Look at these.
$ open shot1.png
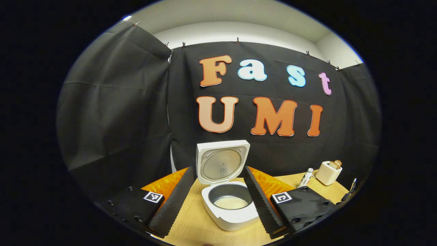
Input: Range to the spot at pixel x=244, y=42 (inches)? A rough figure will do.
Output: Around 29 inches
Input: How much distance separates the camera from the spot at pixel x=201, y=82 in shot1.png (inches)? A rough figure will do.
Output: Around 33 inches
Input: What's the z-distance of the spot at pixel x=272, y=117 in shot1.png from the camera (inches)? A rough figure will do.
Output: Around 30 inches
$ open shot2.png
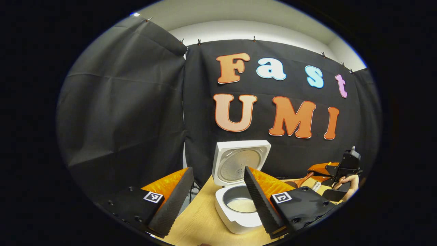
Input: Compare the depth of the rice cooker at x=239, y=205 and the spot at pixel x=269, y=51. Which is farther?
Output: The spot at pixel x=269, y=51
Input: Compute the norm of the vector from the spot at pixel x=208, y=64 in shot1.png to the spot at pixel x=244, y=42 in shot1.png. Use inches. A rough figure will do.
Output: Around 17 inches
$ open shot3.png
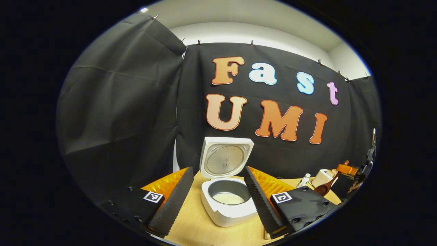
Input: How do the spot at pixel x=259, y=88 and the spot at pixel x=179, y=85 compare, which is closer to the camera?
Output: The spot at pixel x=259, y=88
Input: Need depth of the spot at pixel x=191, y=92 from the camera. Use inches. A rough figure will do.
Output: Around 36 inches
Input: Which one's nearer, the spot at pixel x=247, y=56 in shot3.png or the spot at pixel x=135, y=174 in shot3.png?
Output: The spot at pixel x=135, y=174 in shot3.png
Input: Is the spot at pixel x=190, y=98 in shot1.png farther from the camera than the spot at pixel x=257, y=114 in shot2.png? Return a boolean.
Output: True
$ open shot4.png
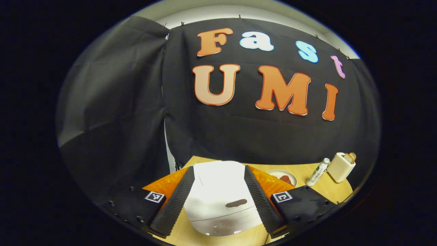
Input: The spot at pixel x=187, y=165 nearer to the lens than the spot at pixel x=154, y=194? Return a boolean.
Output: False
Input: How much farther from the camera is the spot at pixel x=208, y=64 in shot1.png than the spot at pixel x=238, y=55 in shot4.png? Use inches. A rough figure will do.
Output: 9 inches
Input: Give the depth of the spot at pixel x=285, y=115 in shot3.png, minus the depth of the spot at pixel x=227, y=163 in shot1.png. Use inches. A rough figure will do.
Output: 11 inches
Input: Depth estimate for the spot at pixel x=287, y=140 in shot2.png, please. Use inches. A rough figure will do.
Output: Around 27 inches
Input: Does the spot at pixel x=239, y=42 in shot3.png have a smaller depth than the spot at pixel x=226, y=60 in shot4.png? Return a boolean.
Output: False
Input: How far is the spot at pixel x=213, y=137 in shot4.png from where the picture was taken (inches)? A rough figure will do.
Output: Around 31 inches
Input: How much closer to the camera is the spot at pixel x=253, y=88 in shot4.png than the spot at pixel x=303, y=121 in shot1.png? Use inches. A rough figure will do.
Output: 4 inches
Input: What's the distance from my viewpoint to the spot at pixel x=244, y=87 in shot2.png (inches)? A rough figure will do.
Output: Around 30 inches
